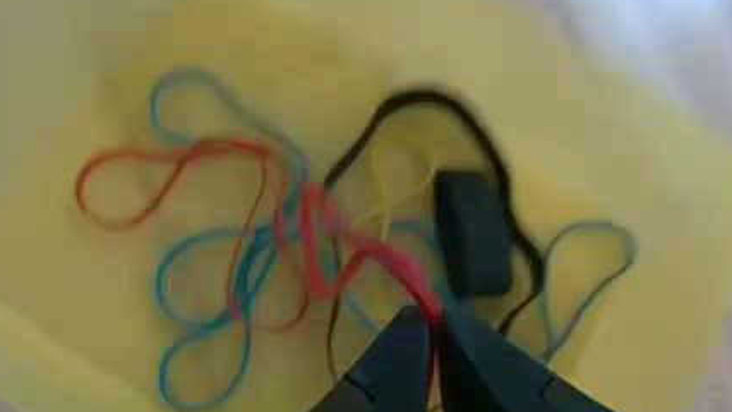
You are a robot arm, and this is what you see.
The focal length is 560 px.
From this vantage point, how far off is the spot at pixel 9,59? about 0.243 metres
Determine the distance from the spot at pixel 638,335 to the spot at pixel 9,59. about 0.286 metres
How far back from the lens is the spot at pixel 69,45? about 0.246 metres
the camera and the spot at pixel 108,175 less than 0.1 metres apart? no
In this picture, how far from the camera is the spot at pixel 638,335? about 0.223 metres
Need the farther of the spot at pixel 74,328 and the spot at pixel 263,7 from the camera. the spot at pixel 263,7
